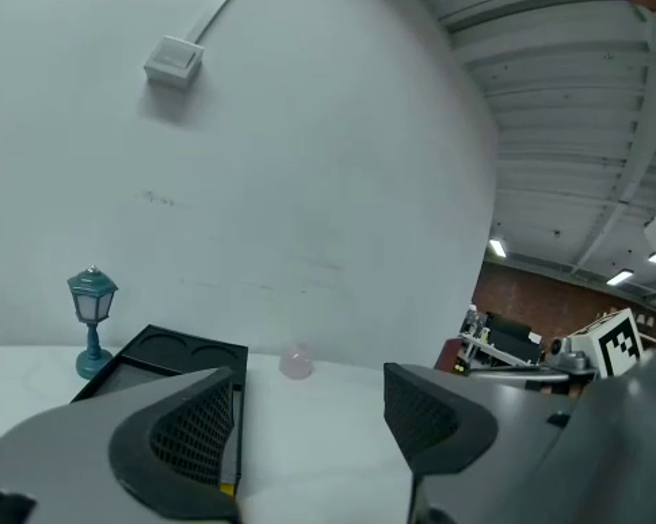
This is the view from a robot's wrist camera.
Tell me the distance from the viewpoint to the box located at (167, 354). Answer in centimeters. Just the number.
25.1
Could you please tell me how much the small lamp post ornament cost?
I can't tell its price from the photo.
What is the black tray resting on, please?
The black tray is on a white surface.
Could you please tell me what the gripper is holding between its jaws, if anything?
Nothing; the jaws are open.
